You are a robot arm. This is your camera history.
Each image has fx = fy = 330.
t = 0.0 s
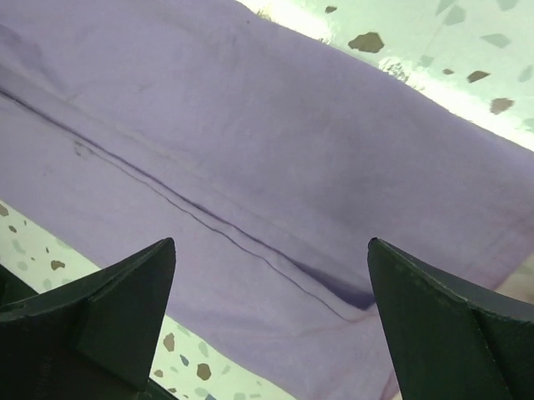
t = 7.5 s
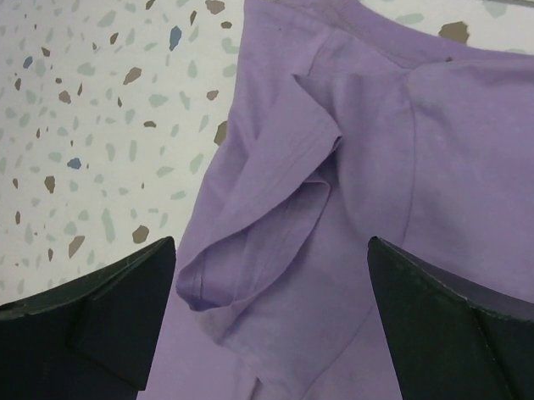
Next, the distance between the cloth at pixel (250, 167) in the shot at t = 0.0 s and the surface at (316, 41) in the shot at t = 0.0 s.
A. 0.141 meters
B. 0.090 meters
B
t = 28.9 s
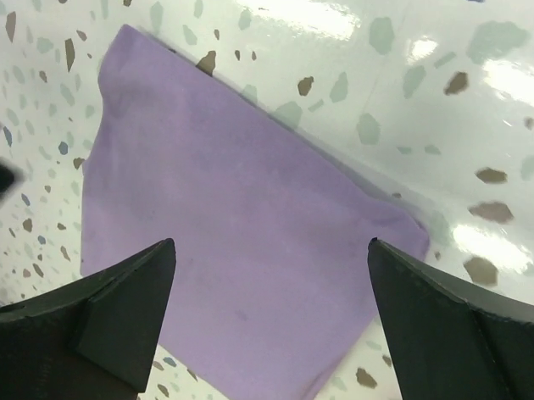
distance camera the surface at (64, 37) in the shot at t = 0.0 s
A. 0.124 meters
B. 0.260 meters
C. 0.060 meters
B
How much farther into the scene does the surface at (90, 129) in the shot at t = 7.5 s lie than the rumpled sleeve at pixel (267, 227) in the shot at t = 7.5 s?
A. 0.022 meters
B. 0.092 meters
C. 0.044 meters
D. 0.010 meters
B
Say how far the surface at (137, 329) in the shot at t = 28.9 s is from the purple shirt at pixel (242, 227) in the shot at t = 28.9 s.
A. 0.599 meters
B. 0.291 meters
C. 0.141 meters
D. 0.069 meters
C
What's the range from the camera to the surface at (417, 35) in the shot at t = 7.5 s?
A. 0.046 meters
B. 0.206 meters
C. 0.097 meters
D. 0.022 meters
B
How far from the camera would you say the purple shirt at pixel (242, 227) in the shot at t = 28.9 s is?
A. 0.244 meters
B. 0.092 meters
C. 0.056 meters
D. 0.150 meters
A
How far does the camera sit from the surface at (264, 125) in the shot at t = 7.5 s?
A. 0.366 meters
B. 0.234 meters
B
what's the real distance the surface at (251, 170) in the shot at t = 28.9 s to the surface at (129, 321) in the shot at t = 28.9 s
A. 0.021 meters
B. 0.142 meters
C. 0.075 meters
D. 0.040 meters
B
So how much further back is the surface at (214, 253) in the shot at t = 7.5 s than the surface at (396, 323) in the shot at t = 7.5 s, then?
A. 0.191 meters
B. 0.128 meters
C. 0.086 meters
B
